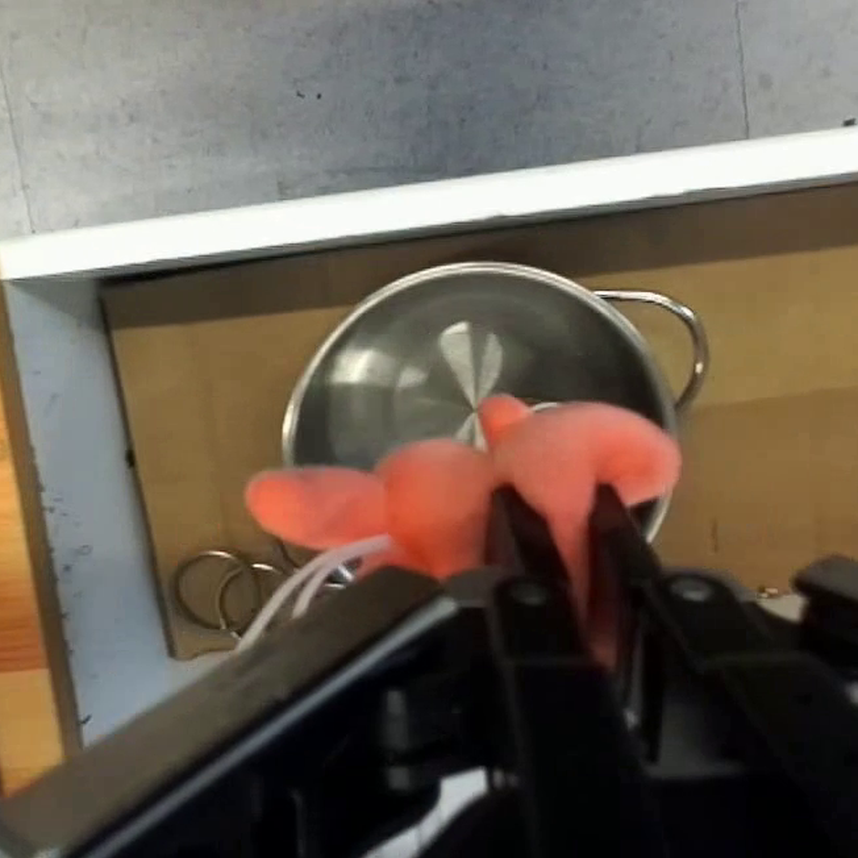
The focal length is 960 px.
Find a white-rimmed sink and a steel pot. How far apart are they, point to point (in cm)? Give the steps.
White-rimmed sink: at (488, 205), depth ≈ 25.7 cm
Steel pot: at (411, 357), depth ≈ 30.9 cm
Difference in the image plane ≈ 4.1 cm
Depth difference = 30.9 - 25.7 = 5.2 cm
Straight-line distance = √(difference in the image plane² + depth difference²) = √(4.1² + 5.2²) = 6.6 cm
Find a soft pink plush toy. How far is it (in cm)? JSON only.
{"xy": [436, 504], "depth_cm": 17.3}
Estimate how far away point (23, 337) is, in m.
0.28
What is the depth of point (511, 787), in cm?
8.4
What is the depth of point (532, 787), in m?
0.08
